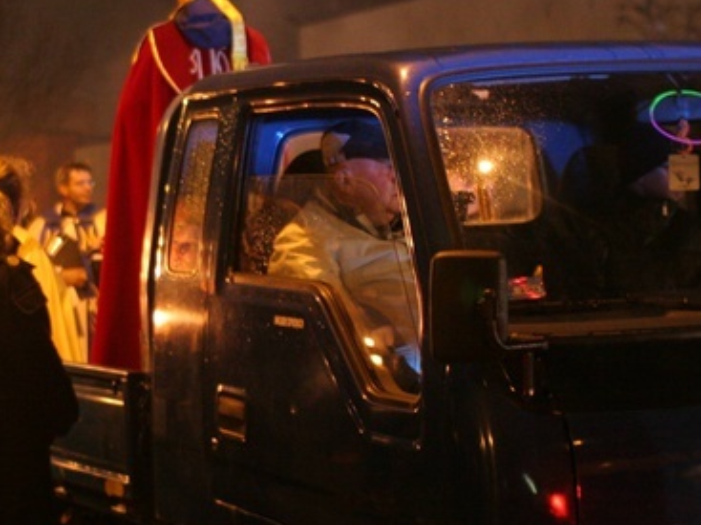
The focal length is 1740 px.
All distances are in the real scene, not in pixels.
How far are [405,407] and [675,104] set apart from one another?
1.55 meters

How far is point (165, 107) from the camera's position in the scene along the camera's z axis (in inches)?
287

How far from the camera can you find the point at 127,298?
7035mm

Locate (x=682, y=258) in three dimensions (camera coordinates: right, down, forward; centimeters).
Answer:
(101, -1, 539)

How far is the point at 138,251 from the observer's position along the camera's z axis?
7.04 meters

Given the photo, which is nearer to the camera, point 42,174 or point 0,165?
point 0,165

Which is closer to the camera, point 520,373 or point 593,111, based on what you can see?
point 520,373

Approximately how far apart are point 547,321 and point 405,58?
921 mm

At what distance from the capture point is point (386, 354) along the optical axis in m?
4.91

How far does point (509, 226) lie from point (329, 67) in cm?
77

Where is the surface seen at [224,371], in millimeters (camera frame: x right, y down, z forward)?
(-402, 347, 5546)

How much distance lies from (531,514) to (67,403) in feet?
7.24

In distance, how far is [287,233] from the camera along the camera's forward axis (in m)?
5.54

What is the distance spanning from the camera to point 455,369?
444 centimetres

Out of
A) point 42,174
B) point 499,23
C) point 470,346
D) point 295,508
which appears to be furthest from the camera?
point 42,174

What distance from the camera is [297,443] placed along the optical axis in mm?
5131

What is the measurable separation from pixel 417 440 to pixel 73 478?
2.52 m

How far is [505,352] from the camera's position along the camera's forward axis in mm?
4306

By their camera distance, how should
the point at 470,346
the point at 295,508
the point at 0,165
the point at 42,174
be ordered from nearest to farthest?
1. the point at 470,346
2. the point at 295,508
3. the point at 0,165
4. the point at 42,174

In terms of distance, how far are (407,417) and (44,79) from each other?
4624cm

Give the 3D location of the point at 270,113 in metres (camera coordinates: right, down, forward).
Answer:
(-0.26, -0.48, 5.66)

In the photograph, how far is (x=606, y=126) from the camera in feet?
17.8

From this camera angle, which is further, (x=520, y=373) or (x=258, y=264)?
(x=258, y=264)
